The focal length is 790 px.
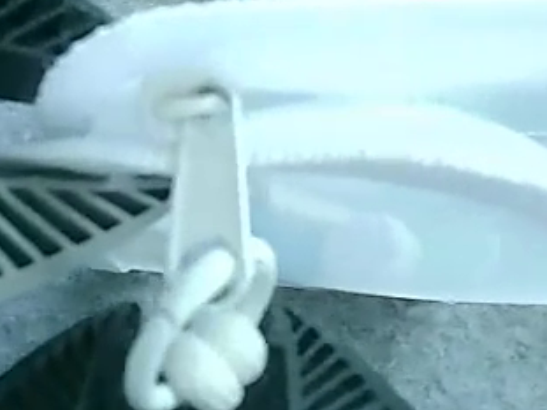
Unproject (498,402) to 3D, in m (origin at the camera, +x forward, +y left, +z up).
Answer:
(0.275, -0.074, -0.065)

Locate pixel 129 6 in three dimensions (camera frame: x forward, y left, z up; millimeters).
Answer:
(348, 64, 89)

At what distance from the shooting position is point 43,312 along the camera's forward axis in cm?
25.5

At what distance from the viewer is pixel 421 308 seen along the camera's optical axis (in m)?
0.29

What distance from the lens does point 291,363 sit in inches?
4.39

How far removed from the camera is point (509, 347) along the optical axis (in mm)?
289

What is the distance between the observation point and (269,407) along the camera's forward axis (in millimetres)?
112

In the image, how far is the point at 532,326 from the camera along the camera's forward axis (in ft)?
0.97

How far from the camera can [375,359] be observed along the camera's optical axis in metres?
0.27

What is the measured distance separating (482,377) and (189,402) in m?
0.19

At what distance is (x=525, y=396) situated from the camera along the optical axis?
0.914 feet

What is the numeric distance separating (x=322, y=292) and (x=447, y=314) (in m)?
0.05

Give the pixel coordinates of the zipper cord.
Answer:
(190, 344)
